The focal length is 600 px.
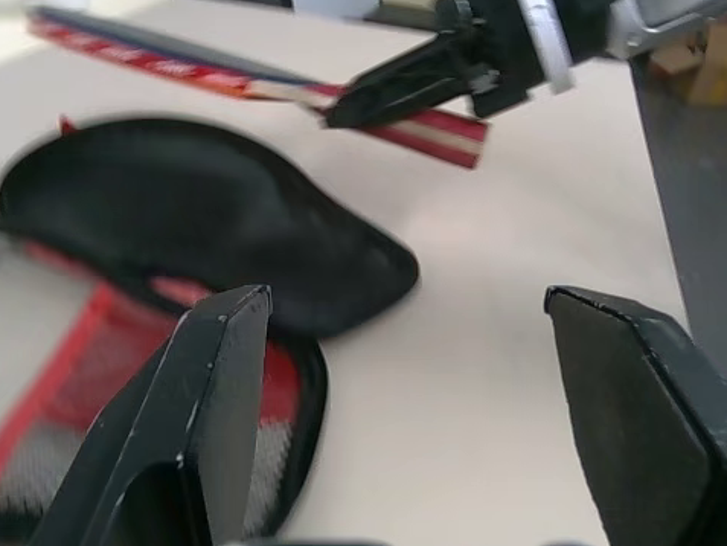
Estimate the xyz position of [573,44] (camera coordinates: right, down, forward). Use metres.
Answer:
(0.099, -0.107, 0.278)

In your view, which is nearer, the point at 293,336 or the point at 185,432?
the point at 185,432

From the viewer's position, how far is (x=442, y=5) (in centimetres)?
27.6

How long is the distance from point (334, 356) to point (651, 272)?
0.216 m

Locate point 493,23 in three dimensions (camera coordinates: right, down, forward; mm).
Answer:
(58, -113, 267)

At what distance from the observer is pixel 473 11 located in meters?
0.267

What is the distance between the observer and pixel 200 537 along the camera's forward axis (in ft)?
0.210

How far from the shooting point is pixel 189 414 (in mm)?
63

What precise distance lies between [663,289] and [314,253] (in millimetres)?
213

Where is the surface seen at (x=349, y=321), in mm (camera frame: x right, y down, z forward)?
(-7, 25, 306)

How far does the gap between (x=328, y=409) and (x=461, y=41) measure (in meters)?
0.178

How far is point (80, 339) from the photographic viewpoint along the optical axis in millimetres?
275

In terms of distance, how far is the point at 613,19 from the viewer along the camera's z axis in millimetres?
271

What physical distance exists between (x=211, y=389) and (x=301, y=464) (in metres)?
0.180

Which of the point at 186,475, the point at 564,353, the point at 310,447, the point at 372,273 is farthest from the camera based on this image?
the point at 372,273

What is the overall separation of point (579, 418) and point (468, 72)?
0.220 metres

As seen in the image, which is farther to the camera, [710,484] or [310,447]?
[310,447]

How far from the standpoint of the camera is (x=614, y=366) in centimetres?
7.9

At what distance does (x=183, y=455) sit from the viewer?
6.0cm

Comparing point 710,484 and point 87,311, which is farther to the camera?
point 87,311

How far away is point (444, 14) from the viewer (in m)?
0.275

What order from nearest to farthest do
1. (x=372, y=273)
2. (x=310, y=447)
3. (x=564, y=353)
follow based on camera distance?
1. (x=564, y=353)
2. (x=310, y=447)
3. (x=372, y=273)
